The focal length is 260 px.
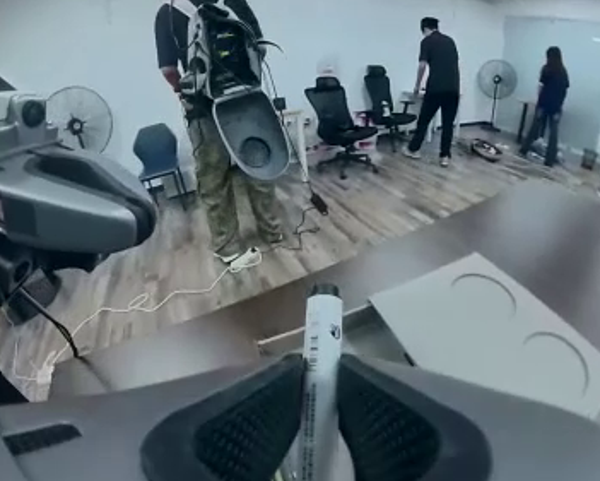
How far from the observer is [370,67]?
9.969 ft

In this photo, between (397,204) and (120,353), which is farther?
(397,204)

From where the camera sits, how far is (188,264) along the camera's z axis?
171.6 cm

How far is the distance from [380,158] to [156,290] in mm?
2700

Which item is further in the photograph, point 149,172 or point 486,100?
point 486,100

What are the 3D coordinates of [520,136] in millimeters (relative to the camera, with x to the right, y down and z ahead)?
(3725, -1781, 3329)

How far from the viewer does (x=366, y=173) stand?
8.630 ft

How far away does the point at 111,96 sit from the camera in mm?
2310

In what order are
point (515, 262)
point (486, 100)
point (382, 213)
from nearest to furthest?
point (515, 262), point (382, 213), point (486, 100)

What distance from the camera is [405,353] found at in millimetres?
223

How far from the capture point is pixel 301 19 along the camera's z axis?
251.2cm

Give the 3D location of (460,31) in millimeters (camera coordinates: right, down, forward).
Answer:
(2559, -3419, 3036)

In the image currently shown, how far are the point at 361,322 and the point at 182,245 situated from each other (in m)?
1.90

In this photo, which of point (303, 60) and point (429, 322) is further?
point (303, 60)

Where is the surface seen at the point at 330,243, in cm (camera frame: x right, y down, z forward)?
(20.5, 2.3, 171.8)

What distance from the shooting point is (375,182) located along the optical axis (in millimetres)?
2431

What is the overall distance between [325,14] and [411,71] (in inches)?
60.52

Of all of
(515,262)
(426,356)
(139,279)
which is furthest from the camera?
(139,279)

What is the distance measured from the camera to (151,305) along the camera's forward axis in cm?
143.0

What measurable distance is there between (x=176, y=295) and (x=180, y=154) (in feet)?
6.61

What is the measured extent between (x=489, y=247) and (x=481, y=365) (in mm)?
276

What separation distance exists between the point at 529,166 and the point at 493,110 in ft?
8.05

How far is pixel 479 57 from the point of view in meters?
3.33
